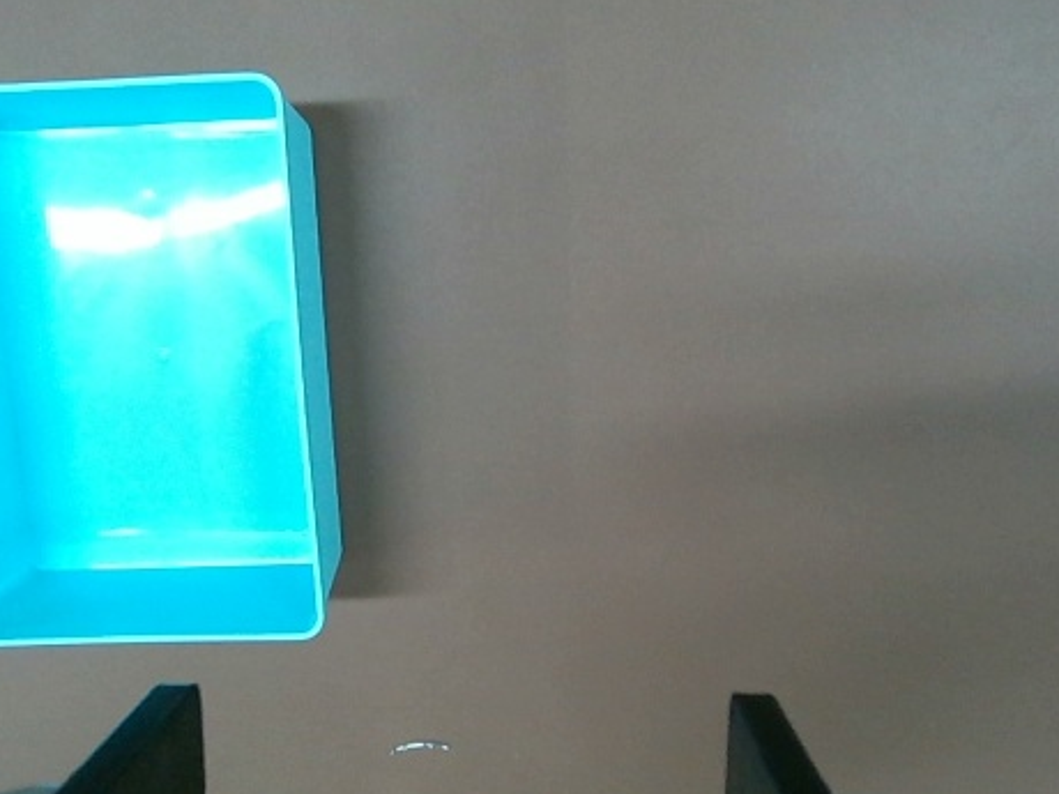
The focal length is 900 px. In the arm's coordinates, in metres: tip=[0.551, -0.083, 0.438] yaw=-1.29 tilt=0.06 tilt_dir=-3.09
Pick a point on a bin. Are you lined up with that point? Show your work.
Bin: pixel (314, 373)
Spot straight below the gripper: (516, 402)
Error right in the image ≈ -0.127 m
Error up in the image ≈ 0.026 m
Image right, in the arm's axes = (cos(yaw), sin(yaw)) = (cos(-1.29), sin(-1.29)) = (0.277, -0.961)
Image up, in the arm's axes = (-sin(yaw), cos(yaw)) = (0.961, 0.277)
Move = error right × image right + error up × image up = -0.127 × (0.277, -0.961) + 0.026 × (0.961, 0.277) = (-0.010, 0.129) m
Target = tip + move = (0.551, -0.083) + (-0.010, 0.129) = (0.541, 0.046) m
Length of the move = √((-0.010)² + 0.129²) = 0.129 m
Lined up (within 0.02 m)? 0.129 ≥ 0.02, so no
